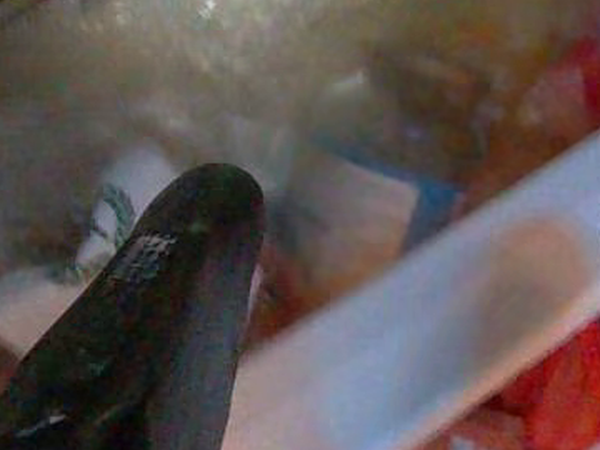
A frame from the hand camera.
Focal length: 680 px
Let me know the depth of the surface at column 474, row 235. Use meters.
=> 0.140 meters
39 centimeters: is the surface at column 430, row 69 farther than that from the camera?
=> no
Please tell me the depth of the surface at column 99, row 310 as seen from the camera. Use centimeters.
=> 7.0 centimeters
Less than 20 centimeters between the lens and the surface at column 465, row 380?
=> yes
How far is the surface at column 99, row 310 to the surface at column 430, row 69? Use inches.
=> 8.9 inches
